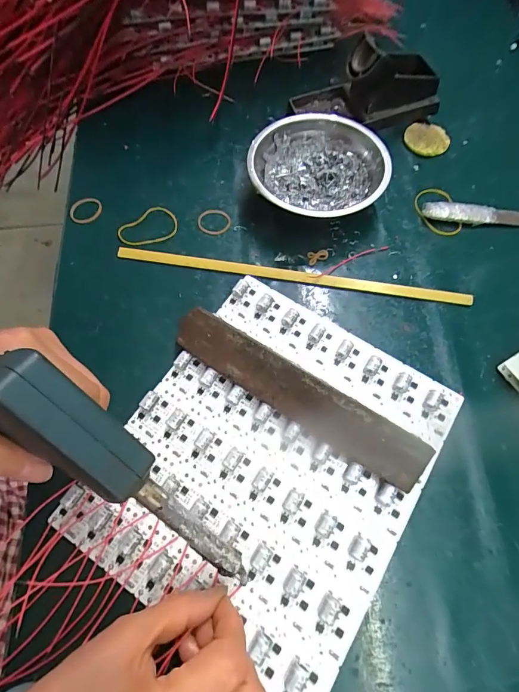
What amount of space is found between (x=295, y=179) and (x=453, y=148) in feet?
0.581

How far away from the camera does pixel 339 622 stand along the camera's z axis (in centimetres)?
23.2

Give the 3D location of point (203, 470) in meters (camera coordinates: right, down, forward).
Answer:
(-0.040, 0.089, 0.268)

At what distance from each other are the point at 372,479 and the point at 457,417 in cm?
8.2

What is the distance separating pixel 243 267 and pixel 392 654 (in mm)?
296

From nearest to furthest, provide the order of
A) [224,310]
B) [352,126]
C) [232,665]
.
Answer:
[232,665]
[224,310]
[352,126]

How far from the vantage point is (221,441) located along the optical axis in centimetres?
27.6

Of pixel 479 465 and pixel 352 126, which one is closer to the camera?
pixel 479 465

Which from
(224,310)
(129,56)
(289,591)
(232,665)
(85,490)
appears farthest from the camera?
(129,56)

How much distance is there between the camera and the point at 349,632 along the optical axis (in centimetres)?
23.0

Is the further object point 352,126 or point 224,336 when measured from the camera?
point 352,126

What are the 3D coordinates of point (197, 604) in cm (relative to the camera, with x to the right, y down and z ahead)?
(-3.5, 14.8, 21.3)

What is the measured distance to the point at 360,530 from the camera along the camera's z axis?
0.832ft

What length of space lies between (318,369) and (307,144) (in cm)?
23.4

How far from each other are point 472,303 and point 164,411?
0.896 ft

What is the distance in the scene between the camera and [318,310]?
32.2 centimetres

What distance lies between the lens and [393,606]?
9.36 inches

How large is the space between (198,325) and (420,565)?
22.6 cm

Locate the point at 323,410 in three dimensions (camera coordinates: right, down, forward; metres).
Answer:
(0.045, 0.046, 0.264)

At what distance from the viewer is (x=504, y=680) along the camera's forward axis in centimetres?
22.4

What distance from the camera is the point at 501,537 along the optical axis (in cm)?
25.3

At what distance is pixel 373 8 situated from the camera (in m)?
0.442

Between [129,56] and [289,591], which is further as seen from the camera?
[129,56]
